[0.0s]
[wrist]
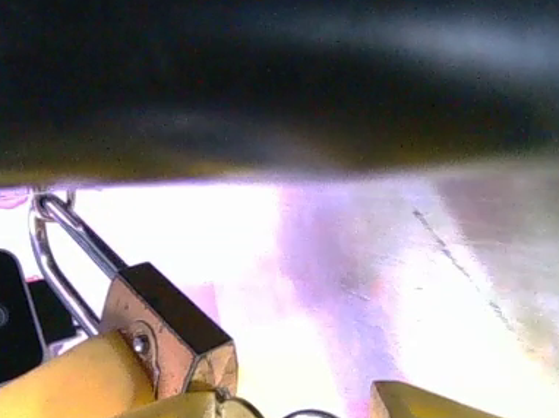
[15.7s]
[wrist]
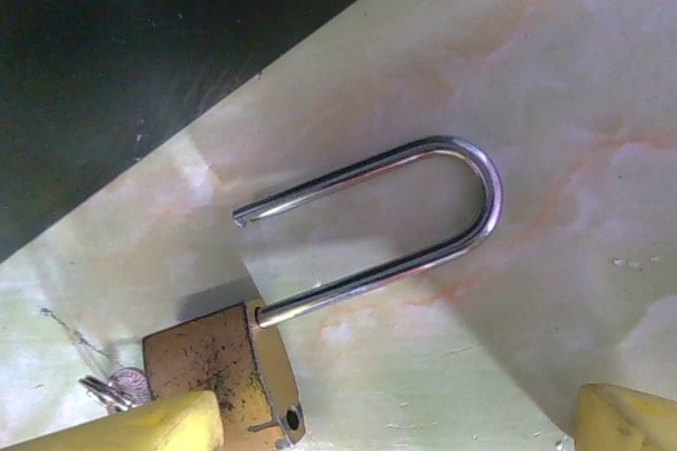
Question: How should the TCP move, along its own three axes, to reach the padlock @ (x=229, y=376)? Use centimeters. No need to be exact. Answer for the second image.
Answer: left 3 centimeters, up 0 centimeters, forward 1 centimeter

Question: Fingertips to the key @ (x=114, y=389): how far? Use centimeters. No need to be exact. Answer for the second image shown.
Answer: 7 centimeters

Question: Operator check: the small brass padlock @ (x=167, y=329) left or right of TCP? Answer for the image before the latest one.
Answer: left

